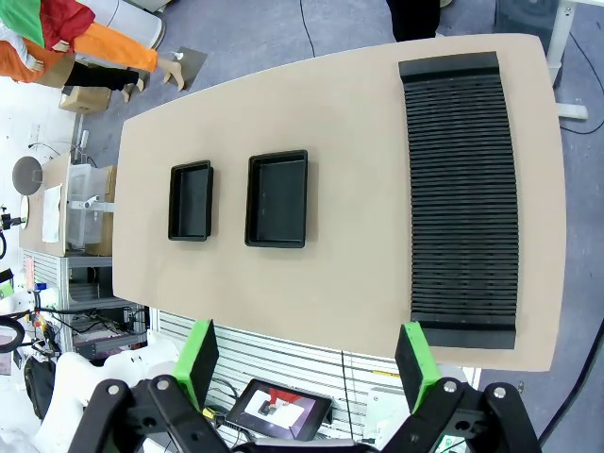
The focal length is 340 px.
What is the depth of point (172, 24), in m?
2.249
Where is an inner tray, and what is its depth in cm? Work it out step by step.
Location: (190, 224)
Endpoints: (189, 239), (192, 163)
Size in the image = √((192 - 189)² + (239 - 163)²) = 76 px
True size ≈ 18.8 cm
Distance from the camera = focal length · true size / size in the image = 340 · 18.8 / 76 = 84.1 cm
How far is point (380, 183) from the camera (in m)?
0.588
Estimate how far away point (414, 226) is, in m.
0.537
